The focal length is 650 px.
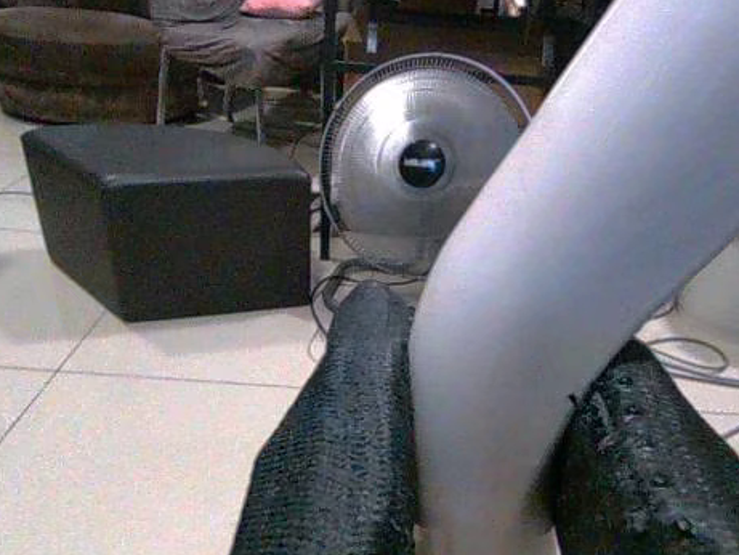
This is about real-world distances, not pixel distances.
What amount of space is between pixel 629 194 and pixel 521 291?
1.4 centimetres

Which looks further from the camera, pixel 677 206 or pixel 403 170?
pixel 403 170

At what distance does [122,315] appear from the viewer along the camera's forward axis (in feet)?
4.008

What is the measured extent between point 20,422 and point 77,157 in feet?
1.487

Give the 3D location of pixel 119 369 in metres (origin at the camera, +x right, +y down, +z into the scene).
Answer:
(-0.411, 0.152, 1.111)

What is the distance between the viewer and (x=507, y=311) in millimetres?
65

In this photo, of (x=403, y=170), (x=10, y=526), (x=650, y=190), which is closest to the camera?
(x=650, y=190)

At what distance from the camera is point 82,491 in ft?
2.935

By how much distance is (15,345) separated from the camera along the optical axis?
1162 millimetres

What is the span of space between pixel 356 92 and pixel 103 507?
807 millimetres

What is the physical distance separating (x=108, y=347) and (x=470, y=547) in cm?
118.2

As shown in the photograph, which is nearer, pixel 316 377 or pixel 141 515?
pixel 316 377

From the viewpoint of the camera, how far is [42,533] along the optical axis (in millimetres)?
840

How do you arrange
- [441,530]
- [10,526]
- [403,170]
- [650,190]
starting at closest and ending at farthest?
1. [650,190]
2. [441,530]
3. [10,526]
4. [403,170]

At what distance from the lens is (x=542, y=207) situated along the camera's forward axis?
0.063 metres

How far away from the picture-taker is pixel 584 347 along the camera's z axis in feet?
0.213

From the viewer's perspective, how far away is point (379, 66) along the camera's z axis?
1.222 meters

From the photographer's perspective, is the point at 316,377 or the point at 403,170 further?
the point at 403,170

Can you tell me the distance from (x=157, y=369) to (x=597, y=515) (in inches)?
44.19

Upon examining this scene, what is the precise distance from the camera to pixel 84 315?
124.7 centimetres

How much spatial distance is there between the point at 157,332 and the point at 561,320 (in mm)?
1213

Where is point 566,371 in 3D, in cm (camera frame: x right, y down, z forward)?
(2.0, 1.0, 6.6)

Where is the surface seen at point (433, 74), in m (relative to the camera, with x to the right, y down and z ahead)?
(0.121, -0.377, 1.201)
